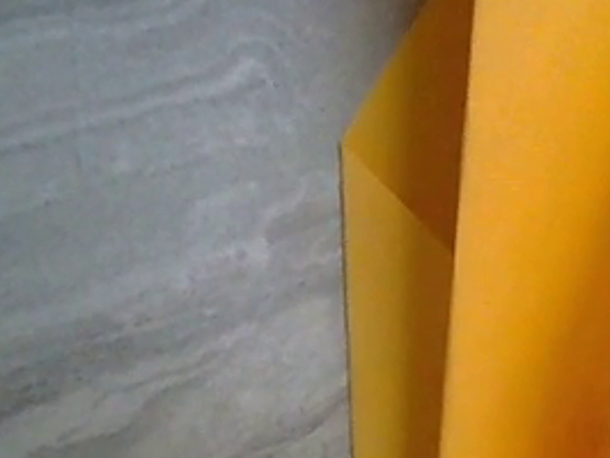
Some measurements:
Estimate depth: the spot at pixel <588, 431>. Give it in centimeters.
Depth: 10.4 cm.
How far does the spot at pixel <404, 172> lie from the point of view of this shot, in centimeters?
Around 8.9 cm.
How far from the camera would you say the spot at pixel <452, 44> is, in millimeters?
It's roughly 90 mm from the lens.
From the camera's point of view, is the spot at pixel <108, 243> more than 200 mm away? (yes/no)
no
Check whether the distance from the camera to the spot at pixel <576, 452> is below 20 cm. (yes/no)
yes
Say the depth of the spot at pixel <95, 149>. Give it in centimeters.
Looks like 7.0 cm.
